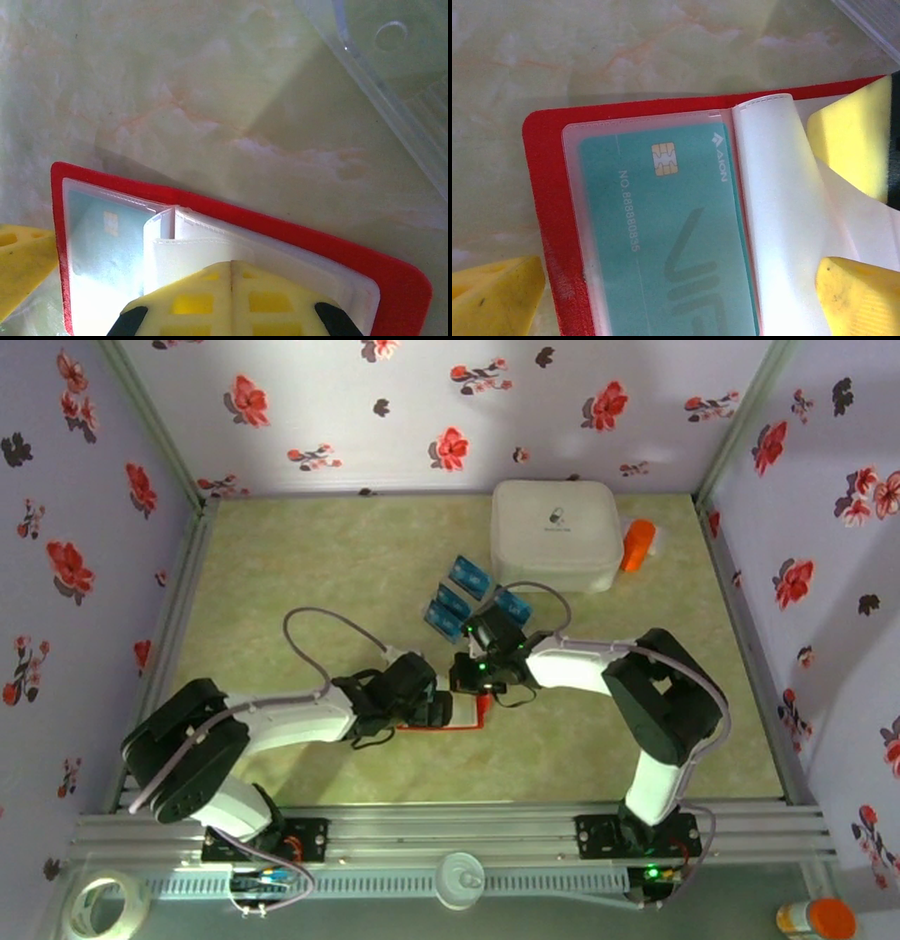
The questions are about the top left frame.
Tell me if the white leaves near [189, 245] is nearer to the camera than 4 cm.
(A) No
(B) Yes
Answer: (A)
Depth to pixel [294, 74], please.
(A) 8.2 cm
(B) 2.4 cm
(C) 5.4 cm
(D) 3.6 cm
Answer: (A)
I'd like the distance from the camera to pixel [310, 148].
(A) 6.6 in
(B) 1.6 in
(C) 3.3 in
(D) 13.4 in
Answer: (C)
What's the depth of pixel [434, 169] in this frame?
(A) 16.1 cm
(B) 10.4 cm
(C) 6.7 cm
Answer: (C)
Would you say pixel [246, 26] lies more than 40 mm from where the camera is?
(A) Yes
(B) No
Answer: (A)
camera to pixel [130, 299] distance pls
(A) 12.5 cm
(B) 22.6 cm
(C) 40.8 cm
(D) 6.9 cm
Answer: (A)
